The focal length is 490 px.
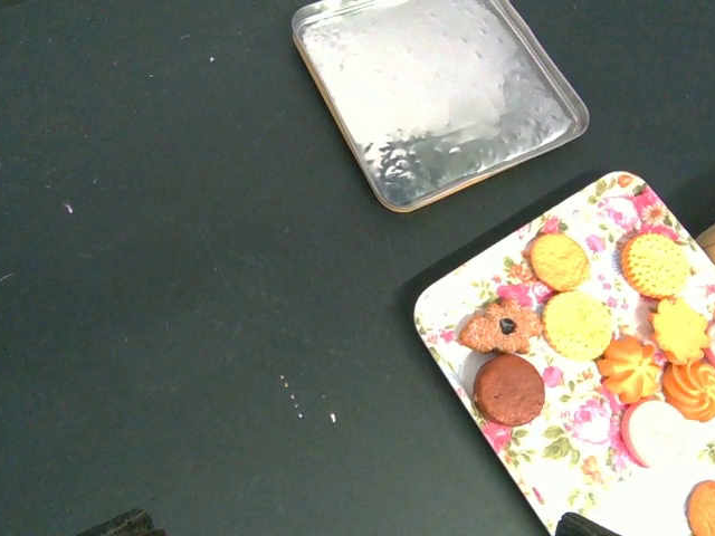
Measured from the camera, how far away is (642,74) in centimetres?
41.1

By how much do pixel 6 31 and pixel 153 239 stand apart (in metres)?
0.21

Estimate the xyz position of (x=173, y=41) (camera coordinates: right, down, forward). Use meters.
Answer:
(-0.142, -0.175, 0.374)

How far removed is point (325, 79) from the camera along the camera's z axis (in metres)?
0.37

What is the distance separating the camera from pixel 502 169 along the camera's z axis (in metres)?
0.36

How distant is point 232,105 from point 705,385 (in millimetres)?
380

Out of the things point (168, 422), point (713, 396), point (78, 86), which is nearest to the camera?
point (168, 422)

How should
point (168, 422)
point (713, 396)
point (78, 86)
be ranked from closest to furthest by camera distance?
point (168, 422) < point (713, 396) < point (78, 86)

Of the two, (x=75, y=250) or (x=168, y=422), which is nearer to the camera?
(x=168, y=422)

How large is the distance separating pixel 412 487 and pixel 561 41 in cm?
37.4

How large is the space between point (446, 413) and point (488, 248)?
0.12 meters

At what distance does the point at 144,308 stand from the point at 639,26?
1.538ft

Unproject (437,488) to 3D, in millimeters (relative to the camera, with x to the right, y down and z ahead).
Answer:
(49, 136, 298)

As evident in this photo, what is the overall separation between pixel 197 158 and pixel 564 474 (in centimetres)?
32.6

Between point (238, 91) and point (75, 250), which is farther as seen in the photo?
point (238, 91)

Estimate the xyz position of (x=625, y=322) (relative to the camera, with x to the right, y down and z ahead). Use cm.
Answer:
(18.7, 3.8, 34.0)

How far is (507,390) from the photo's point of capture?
0.30 meters

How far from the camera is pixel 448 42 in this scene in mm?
395

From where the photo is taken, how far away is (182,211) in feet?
1.10

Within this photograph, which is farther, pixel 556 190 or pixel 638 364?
pixel 556 190

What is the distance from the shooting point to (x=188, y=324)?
12.31 inches

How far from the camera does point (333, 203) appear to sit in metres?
0.35

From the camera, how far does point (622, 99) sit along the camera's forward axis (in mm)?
401
